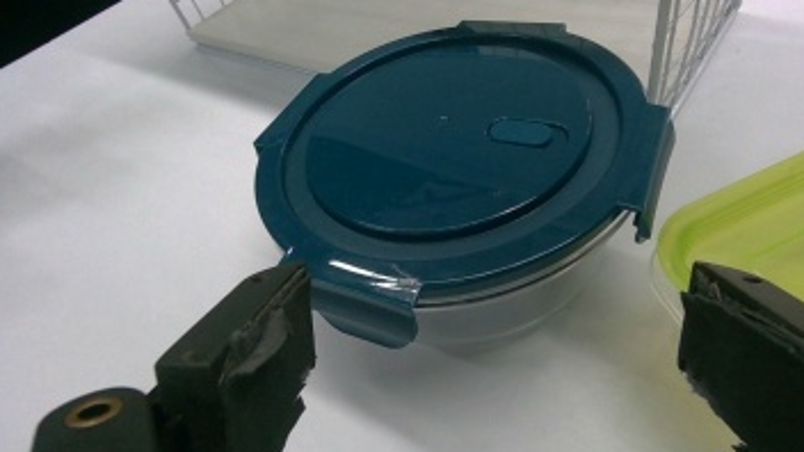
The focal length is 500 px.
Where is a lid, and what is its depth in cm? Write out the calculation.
Location: (455, 154)
Edge pixels: (282, 244), (639, 86)
Span in pixels = sqrt((639 - 282)**2 + (244 - 86)**2) = 390 px
True span ~ 13.9 cm
Depth = focal length * true span / span in pixels = 500 * 13.9 / 390 = 17.8 cm
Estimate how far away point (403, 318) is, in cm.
14.8
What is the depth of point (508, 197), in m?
0.160
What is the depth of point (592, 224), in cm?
14.9
